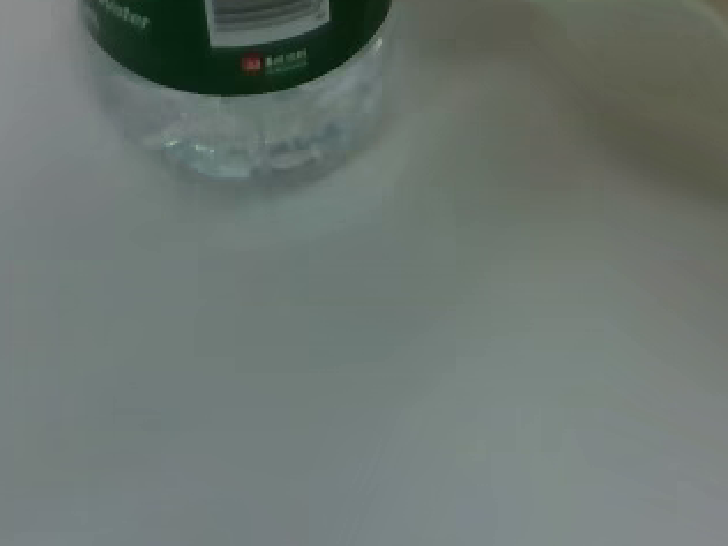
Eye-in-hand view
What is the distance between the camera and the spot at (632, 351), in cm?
About 25.3 centimetres.
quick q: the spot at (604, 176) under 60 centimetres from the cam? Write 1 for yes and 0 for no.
1
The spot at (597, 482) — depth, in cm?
It's roughly 23.7 centimetres from the lens.
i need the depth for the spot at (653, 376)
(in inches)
Roughly 9.8 inches from the viewpoint.
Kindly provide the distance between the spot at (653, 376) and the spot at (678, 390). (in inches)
About 0.2 inches.
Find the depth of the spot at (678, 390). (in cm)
Somewhere near 24.8 centimetres.
